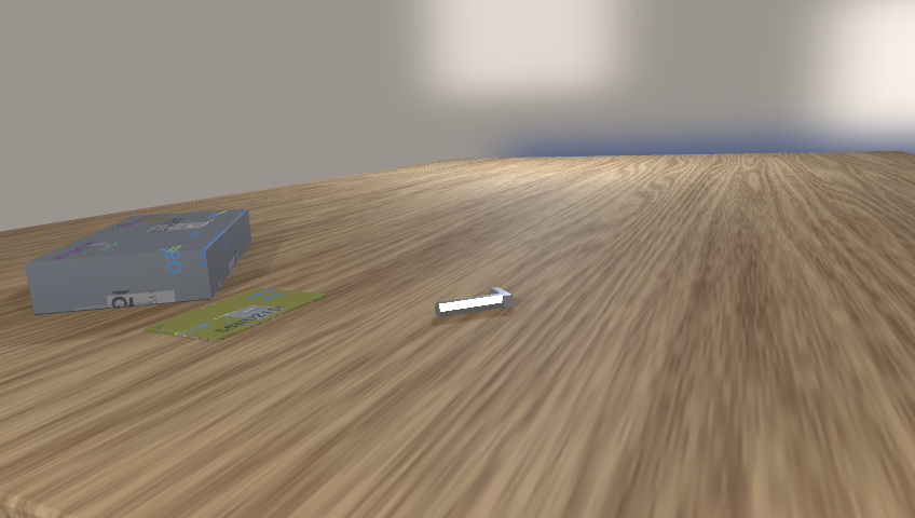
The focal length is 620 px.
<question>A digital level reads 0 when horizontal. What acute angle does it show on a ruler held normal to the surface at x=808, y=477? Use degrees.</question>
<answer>90</answer>
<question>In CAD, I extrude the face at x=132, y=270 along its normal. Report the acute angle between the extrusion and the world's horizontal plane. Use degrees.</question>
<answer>0</answer>
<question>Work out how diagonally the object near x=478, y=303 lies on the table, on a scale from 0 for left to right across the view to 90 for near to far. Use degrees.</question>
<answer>21</answer>
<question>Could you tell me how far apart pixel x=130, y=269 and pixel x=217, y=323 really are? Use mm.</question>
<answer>80</answer>
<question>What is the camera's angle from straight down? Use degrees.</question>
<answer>78</answer>
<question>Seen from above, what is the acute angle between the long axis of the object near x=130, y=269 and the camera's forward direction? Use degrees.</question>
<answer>11</answer>
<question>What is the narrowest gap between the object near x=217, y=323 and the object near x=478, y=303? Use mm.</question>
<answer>81</answer>
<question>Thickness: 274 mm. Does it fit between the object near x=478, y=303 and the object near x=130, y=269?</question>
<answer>no</answer>
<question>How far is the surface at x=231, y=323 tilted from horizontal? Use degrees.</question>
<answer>0</answer>
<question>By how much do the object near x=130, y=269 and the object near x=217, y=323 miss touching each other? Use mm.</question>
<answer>10</answer>
